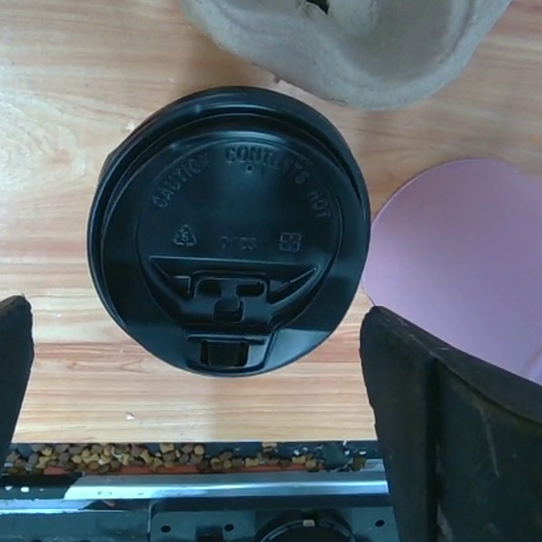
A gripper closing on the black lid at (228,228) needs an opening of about 8 cm.
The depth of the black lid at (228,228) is 16 cm.
